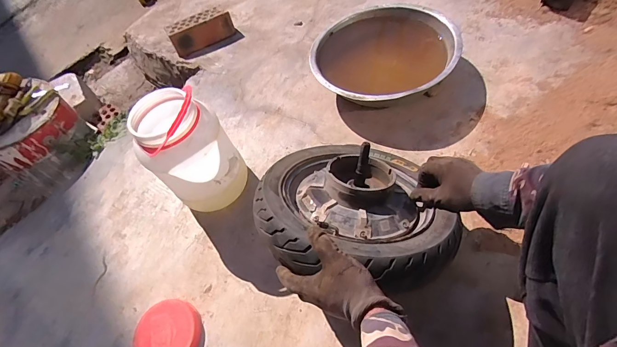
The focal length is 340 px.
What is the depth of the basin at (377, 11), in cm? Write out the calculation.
Edge pixels: (312, 73), (461, 33)
Real size ≈ 43.1 cm
Size in the image = √((461 − 312)² + (73 − 33)²) = 154 px
Depth = focal length × real size ÷ size in the image = 340 × 43.1 ÷ 154 = 95.2 cm
